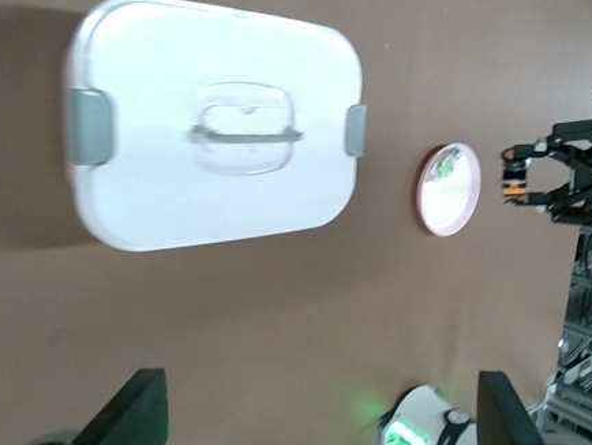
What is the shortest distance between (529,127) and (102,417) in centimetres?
122.0

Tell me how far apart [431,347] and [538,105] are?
23.88 inches

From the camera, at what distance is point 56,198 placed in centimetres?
61.8

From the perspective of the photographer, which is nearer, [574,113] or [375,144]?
[375,144]

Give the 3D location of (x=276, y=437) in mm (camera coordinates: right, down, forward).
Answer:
(-30, 353, 892)

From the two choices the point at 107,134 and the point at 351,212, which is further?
the point at 351,212

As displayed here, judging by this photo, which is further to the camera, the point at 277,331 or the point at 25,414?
the point at 277,331

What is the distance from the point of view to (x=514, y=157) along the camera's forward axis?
0.576 meters

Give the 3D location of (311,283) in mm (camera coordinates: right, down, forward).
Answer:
(27, 98, 867)

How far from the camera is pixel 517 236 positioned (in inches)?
48.43

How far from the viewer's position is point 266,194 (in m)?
0.599

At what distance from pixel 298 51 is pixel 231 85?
93 mm

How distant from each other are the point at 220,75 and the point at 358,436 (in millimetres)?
759

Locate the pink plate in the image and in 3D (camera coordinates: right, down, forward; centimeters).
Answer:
(448, 189), at (30.1, -6.6, 102.0)

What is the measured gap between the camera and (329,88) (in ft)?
2.020

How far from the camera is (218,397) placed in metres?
0.805

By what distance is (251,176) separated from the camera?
58.1cm

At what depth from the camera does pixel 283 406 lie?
2.906 ft
